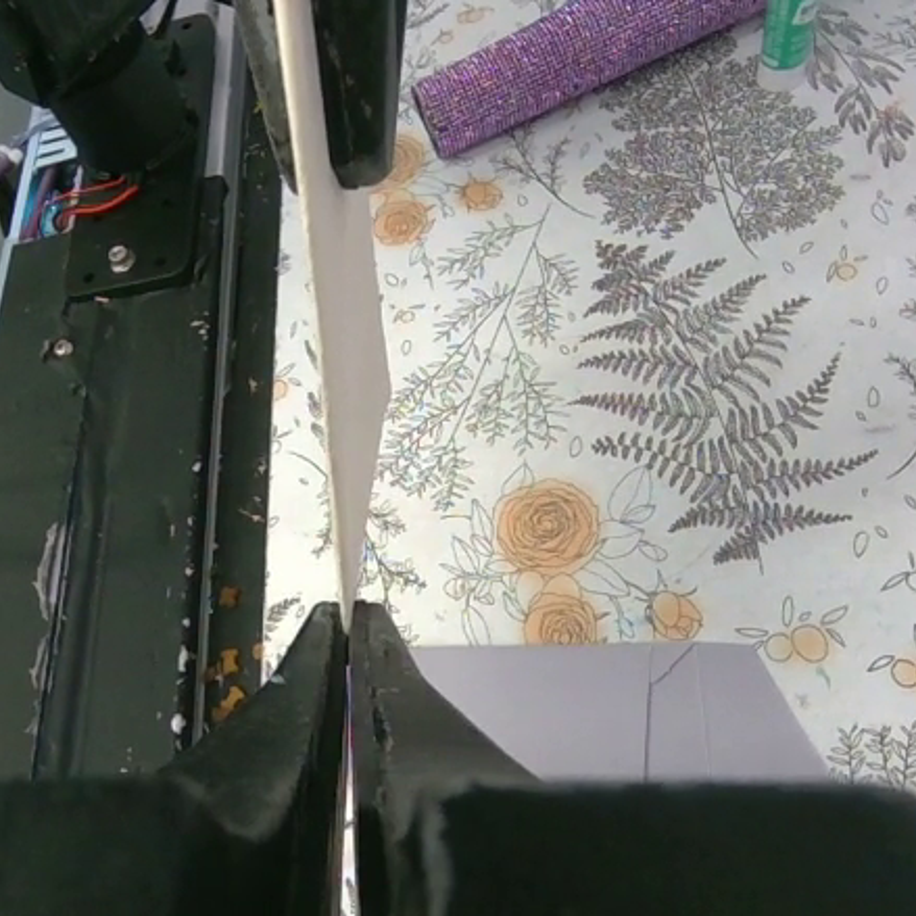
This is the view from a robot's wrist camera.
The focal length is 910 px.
Operator check: the glittery purple microphone left or right of TCP? right
